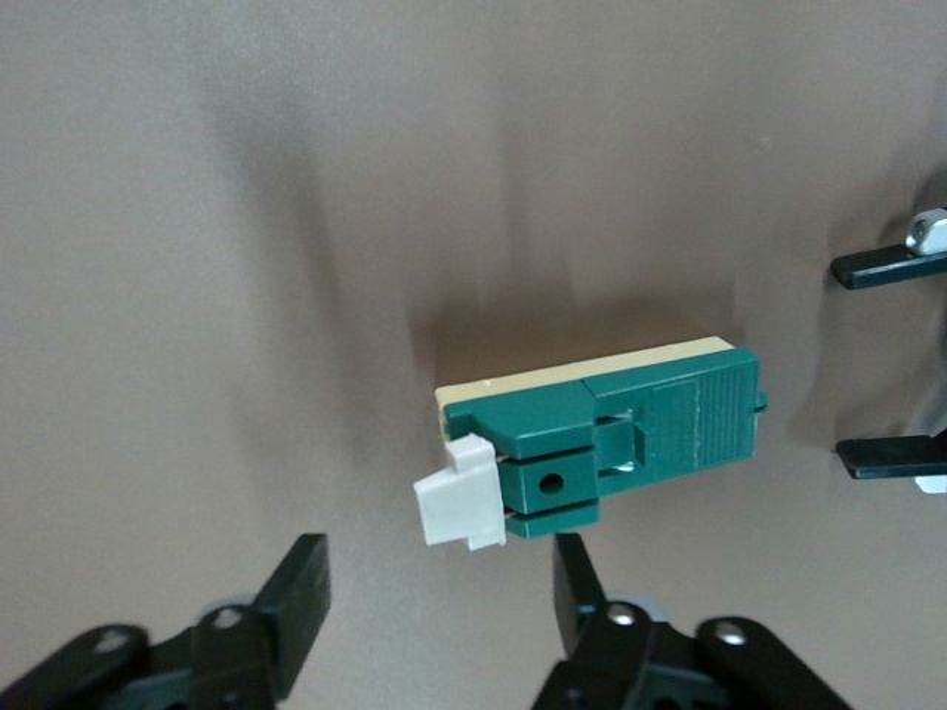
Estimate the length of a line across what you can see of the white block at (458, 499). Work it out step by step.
Real span ≈ 3.2 cm
Opposite edges: (451, 442), (464, 537)
Span in pixels = √((464 - 451)² + (537 - 442)²) = 96 px
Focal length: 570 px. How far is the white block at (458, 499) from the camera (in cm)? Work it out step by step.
Depth = focal length · real span / span in pixels = 570 · 3.2 / 96 = 19.0 cm
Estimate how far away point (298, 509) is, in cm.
22.6
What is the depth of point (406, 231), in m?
0.198
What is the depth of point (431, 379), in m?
0.218
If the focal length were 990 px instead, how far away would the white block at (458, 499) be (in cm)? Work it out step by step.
Depth = focal length · real span / span in pixels = 990 · 3.2 / 96 = 33.0 cm
